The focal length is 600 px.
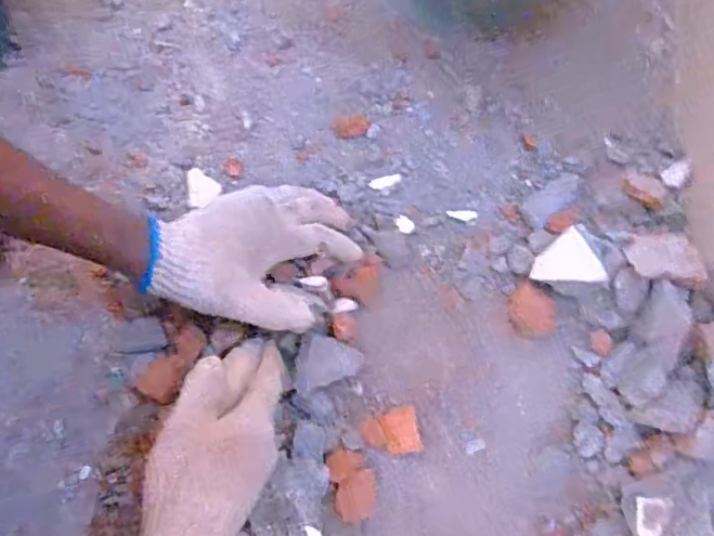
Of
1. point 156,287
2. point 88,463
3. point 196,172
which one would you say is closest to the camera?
point 156,287

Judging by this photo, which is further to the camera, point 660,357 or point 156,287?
point 660,357

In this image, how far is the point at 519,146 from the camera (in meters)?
0.62

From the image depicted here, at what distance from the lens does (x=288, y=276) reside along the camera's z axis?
1.692 ft

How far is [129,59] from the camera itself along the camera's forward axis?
61.4 cm

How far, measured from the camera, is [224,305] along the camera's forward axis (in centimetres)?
48.2

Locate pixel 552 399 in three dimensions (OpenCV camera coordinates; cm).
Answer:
(18.2, 12.2, 56.0)

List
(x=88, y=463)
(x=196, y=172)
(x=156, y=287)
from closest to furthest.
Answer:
(x=156, y=287), (x=88, y=463), (x=196, y=172)

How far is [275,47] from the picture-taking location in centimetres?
62.8

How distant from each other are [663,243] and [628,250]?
0.03 meters

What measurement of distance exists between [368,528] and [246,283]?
24.5 cm

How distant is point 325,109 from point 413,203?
5.23 inches

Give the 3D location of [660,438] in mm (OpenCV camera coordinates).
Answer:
(261, 147, 517)

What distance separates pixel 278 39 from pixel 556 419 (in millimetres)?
469

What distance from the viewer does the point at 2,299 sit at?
0.54 meters

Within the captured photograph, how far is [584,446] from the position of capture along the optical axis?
21.33 inches

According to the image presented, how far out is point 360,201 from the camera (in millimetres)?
584

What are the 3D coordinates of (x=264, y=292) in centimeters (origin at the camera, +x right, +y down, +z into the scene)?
(-7.5, 2.0, 48.8)

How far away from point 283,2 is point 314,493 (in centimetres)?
49.3

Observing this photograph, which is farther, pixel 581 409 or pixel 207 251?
pixel 581 409

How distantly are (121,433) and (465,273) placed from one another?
0.34 metres

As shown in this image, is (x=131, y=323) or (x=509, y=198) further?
(x=509, y=198)

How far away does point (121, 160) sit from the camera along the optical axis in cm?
58.9
